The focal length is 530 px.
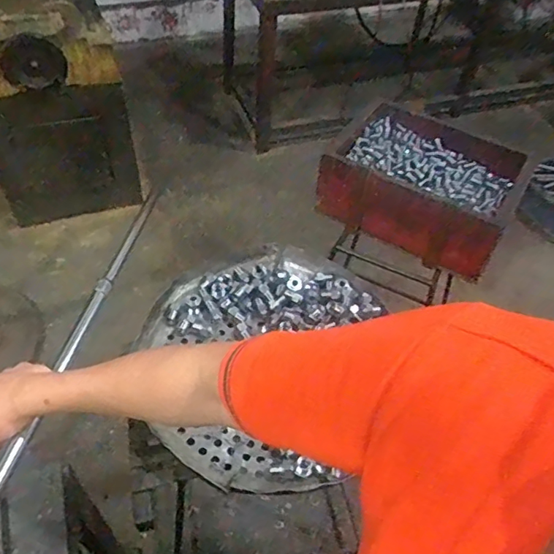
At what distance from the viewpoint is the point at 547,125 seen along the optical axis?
2.481 metres

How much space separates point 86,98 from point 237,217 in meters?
0.777

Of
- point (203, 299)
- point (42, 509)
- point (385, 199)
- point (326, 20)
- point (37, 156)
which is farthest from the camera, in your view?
point (326, 20)

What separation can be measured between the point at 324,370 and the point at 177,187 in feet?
6.737

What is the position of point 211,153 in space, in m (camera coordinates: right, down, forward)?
(-0.274, -0.518, 2.205)

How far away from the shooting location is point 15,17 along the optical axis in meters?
1.426

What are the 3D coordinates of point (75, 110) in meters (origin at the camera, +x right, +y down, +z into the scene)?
(-0.639, -0.528, 1.672)

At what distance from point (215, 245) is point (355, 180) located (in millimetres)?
1074

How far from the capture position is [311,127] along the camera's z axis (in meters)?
2.536

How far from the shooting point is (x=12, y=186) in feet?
6.146

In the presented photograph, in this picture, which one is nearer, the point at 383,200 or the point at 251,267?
the point at 251,267

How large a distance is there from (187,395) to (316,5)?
2.108 metres

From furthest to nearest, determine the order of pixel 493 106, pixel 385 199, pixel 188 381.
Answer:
pixel 493 106 > pixel 385 199 > pixel 188 381

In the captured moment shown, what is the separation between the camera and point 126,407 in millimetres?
469

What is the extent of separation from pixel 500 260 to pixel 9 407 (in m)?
1.750

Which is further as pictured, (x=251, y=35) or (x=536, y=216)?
(x=251, y=35)

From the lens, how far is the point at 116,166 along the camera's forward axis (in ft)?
6.052

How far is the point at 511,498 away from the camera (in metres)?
0.230

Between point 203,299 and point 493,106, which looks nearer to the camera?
point 203,299

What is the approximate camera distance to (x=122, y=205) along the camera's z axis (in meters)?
1.967

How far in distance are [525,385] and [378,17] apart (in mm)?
2334

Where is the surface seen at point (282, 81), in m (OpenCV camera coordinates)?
(0.026, -0.912, 2.458)

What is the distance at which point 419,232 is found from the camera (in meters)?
1.100
